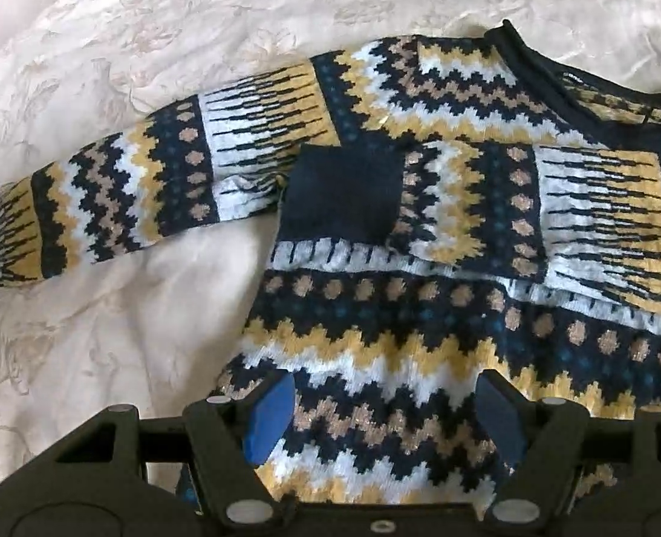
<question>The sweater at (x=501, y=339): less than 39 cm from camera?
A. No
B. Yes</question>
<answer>B.</answer>
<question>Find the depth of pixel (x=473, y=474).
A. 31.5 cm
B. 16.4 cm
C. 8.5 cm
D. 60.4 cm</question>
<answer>B.</answer>
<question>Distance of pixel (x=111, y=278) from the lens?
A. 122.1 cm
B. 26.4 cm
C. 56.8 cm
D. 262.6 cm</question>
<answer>B.</answer>
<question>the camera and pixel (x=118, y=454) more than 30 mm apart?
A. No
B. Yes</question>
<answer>B.</answer>
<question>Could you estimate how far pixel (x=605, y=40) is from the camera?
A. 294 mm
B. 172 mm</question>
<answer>A.</answer>
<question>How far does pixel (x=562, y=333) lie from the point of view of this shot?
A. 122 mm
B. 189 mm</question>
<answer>B.</answer>
